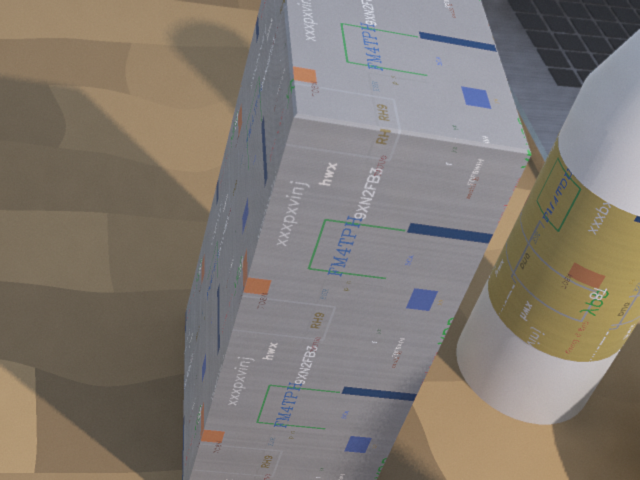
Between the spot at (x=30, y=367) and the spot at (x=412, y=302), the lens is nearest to the spot at (x=412, y=302).
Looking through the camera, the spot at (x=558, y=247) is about 411 mm away.
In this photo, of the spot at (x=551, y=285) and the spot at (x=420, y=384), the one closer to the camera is the spot at (x=420, y=384).
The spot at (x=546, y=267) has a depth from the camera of 418 mm.
